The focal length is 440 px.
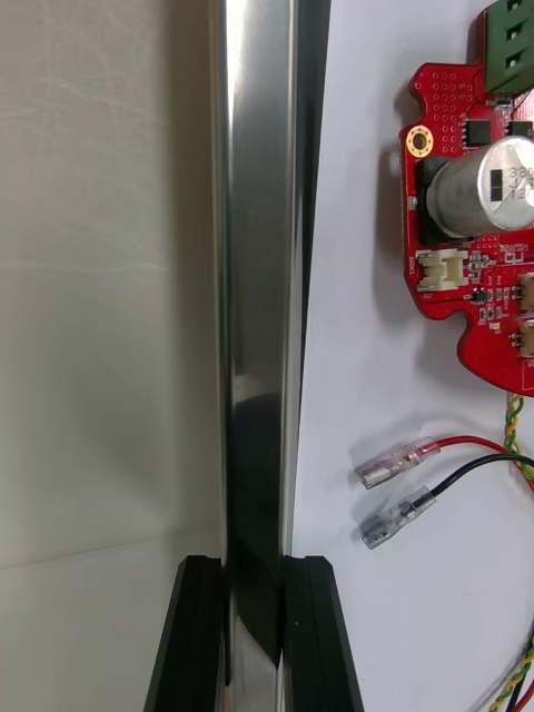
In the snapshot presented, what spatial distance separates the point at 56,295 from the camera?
95mm

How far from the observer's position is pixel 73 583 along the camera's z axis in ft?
0.38

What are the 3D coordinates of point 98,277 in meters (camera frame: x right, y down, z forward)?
(-0.035, -0.017, 0.096)

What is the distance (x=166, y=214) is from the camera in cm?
9.6

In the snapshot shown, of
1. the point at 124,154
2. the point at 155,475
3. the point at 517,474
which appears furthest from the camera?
the point at 517,474

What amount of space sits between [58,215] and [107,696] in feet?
0.44

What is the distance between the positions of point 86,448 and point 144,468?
0.01m

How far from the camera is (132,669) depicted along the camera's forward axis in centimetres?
12.8

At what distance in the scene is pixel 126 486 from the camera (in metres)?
0.11

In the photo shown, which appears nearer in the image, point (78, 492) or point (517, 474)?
point (78, 492)

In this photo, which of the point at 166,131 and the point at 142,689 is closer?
the point at 166,131

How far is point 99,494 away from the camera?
11.0cm

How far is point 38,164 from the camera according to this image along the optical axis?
0.09 metres

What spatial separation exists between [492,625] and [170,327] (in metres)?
0.17

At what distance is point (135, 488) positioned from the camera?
112 mm

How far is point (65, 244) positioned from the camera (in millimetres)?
92

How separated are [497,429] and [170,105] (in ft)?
0.44

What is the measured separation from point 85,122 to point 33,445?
0.07 metres

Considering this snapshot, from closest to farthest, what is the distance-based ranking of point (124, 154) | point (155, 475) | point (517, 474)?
point (124, 154) < point (155, 475) < point (517, 474)

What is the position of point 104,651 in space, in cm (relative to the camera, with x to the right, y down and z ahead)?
(-4.4, 8.5, 12.4)

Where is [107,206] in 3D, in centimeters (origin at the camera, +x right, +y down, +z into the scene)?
(-3.2, -3.1, 9.2)
